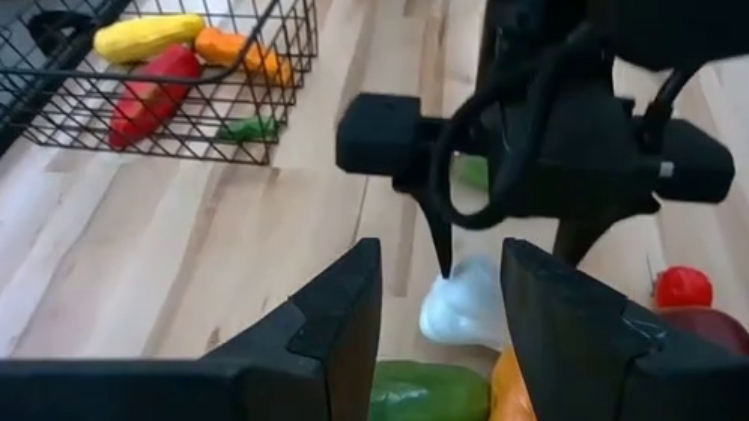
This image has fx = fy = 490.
On the screen, to get to the green pepper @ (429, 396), which vertical direction does the glossy red tomato @ (683, 286) need to take?
down
To narrow the gripper's gap from the glossy red tomato @ (683, 286), is a move to the left or to the right needed?
right
Which direction, right or left, would a robot push the glossy red tomato @ (683, 286) to get it to the green pepper?
left
